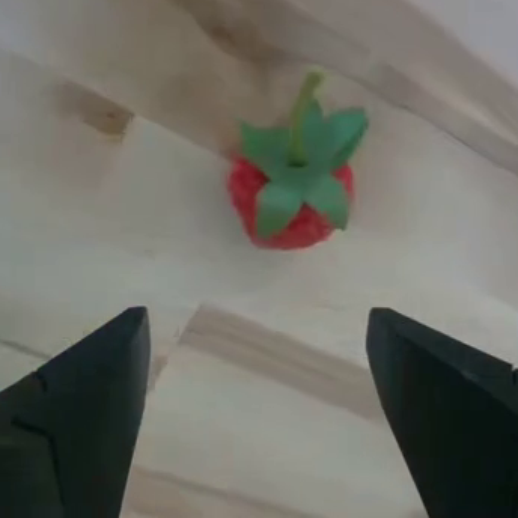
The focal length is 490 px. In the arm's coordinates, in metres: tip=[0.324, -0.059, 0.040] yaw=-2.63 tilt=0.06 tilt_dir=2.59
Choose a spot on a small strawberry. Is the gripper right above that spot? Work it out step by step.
Small strawberry: pixel (289, 181)
Where the gripper would land: (255, 243)
Gap right in the picture ≈ 0.005 m
Gap up in the picture ≈ 0.027 m
Picture right, in the arm's axes = (cos(yaw), sin(yaw)) = (cos(-2.63), sin(-2.63)) = (-0.872, -0.490)
Picture up, in the arm's axes = (-sin(yaw), cos(yaw)) = (0.490, -0.872)
Move = gap right · picture right + gap up · picture up = 0.005 · (-0.872, -0.490) + 0.027 · (0.490, -0.872) = (0.009, -0.026) m
Target = tip + move = (0.324, -0.059) + (0.009, -0.026) = (0.333, -0.085) m
Length of the move = √(0.009² + (-0.026)²) = 0.028 m
Lined up (within 0.02 m)? 0.028 ≥ 0.02, so no
